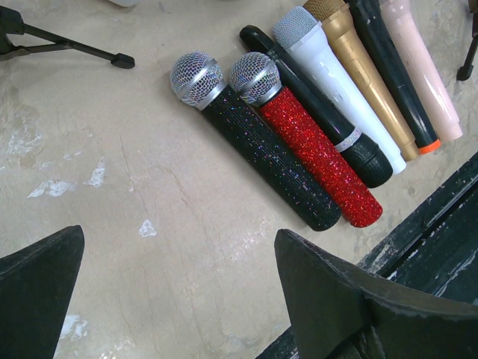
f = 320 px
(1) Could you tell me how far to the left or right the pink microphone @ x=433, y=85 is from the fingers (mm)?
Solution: It comes to 314 mm right.
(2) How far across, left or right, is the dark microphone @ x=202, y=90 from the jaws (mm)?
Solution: 15 mm right, more or less.
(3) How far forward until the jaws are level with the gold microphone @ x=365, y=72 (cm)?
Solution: About 27.0 cm, forward only.
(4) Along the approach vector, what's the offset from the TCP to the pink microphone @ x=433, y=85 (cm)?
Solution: 28.4 cm forward.
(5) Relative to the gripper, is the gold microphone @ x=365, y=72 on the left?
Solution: No
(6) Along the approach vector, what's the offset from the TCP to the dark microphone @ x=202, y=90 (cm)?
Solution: Looks like 18.3 cm.
